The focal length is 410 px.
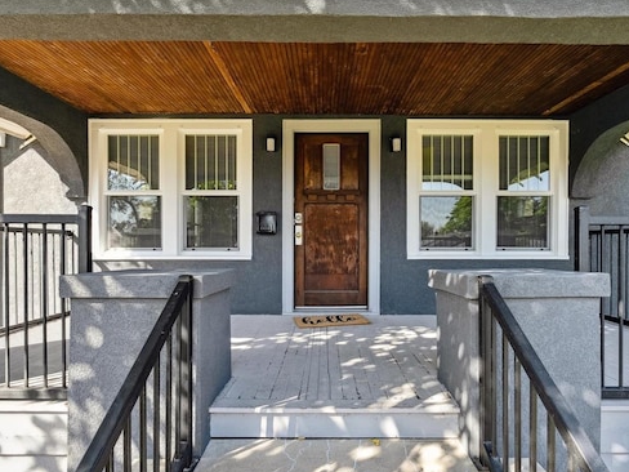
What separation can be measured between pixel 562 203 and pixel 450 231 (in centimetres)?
141

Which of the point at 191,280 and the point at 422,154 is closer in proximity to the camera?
the point at 191,280

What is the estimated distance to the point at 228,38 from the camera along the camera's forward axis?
8.77ft

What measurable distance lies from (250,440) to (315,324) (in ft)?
7.64

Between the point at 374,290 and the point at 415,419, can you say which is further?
the point at 374,290

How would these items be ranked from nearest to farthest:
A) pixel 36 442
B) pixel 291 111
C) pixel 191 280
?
pixel 191 280 < pixel 36 442 < pixel 291 111

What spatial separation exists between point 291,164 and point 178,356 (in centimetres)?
345

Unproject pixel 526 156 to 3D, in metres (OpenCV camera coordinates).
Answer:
(2.69, -1.00, 5.19)

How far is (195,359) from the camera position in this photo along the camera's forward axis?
217 centimetres

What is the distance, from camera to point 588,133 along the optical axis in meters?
4.70

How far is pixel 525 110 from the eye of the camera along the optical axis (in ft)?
16.1

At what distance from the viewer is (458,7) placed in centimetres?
244

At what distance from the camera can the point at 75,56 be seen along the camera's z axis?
141 inches

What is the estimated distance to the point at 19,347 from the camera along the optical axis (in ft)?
12.7

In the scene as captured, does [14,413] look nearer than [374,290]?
Yes

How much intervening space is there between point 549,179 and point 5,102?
5979mm

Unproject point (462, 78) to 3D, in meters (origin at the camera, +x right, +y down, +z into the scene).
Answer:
(1.41, -1.51, 3.96)

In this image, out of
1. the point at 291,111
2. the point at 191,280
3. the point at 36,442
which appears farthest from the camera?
the point at 291,111

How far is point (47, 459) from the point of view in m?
2.55

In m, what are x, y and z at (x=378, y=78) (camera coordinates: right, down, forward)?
(0.61, -1.51, 3.99)

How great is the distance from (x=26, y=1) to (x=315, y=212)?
11.1 feet

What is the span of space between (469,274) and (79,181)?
471cm

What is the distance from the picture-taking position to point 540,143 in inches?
204
